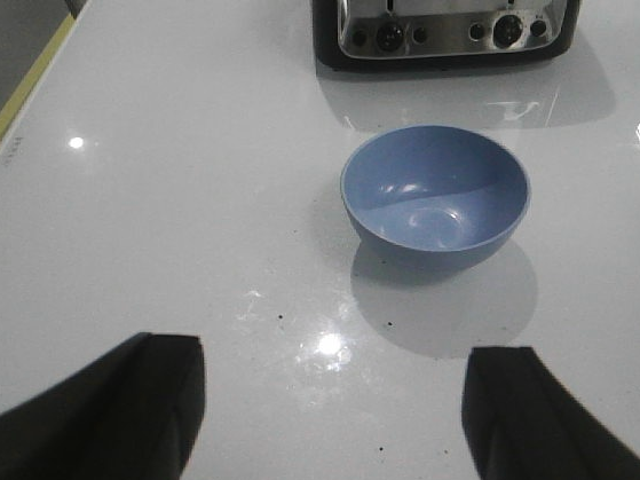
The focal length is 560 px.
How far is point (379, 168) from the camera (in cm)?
45.1
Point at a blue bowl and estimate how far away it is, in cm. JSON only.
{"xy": [436, 195], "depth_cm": 46.4}
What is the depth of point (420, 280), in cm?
41.6
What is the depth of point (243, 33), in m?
0.670
